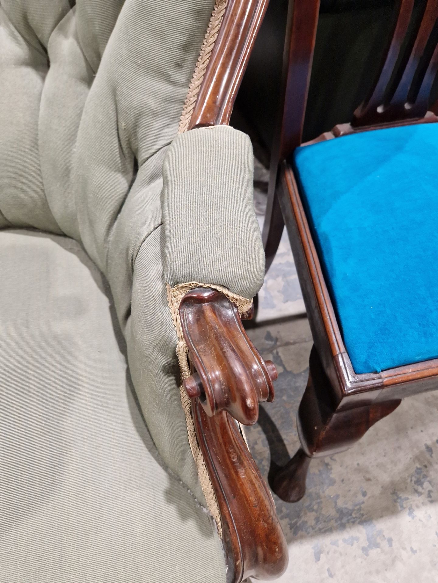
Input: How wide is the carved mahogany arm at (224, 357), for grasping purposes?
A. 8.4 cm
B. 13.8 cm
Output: A. 8.4 cm
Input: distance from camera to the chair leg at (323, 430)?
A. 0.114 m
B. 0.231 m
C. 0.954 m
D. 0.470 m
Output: C. 0.954 m
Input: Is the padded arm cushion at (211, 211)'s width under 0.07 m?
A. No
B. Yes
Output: A. No
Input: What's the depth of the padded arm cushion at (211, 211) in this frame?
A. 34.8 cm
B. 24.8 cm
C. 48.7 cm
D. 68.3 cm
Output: D. 68.3 cm
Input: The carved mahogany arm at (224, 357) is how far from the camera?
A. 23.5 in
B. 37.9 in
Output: A. 23.5 in
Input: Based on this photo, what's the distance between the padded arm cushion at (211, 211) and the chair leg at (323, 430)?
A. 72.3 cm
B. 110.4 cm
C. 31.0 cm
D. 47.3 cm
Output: D. 47.3 cm
